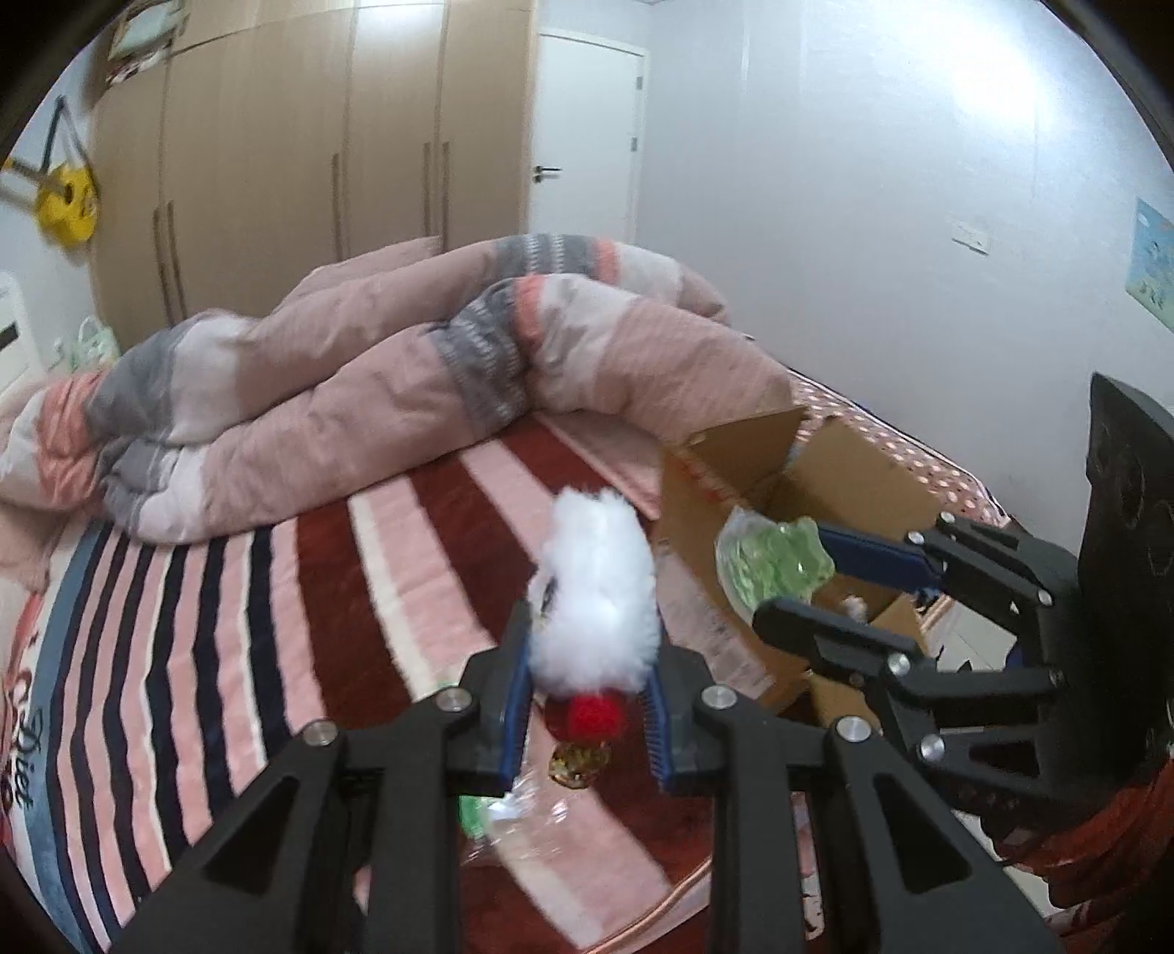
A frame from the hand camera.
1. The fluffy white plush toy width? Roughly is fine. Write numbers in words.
Three centimetres.
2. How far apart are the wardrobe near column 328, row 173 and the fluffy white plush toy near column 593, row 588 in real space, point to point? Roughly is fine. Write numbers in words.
Two hundred ten centimetres.
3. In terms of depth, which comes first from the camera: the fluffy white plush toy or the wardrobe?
The fluffy white plush toy.
